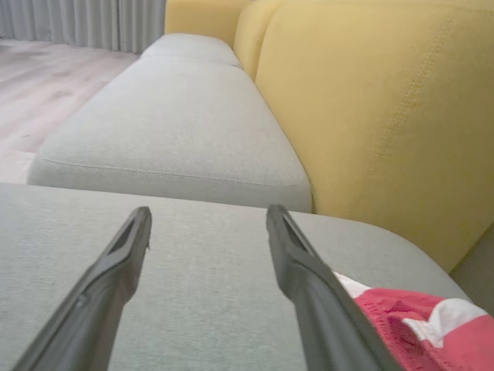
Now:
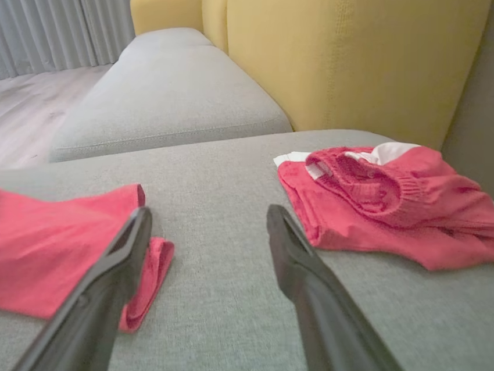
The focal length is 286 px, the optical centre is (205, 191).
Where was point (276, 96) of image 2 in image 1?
[300, 153]
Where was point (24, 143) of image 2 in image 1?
[21, 117]
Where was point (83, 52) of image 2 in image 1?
[107, 34]
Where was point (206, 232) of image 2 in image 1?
out of view
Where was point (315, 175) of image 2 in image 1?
hidden
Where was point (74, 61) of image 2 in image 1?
[96, 41]
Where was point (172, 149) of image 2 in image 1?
[177, 212]
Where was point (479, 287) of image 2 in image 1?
out of view
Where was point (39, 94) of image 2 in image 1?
[51, 66]
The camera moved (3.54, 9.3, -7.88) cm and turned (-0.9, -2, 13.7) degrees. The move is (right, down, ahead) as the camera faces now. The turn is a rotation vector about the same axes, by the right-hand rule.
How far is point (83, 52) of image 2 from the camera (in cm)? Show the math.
In image 1: (107, 34)
Lens distortion: small
Without the rotation = (107, 34) rotated by (0.9, 2, -13.7) degrees = (83, 57)
Disparity in y = 57 - 52 = 5 px, too small to triangulate
Estimated depth ≈ 338.3 cm
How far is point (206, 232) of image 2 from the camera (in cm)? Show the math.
In image 1: out of view, so can't triangulate
Estimated depth ≈ 26.6 cm
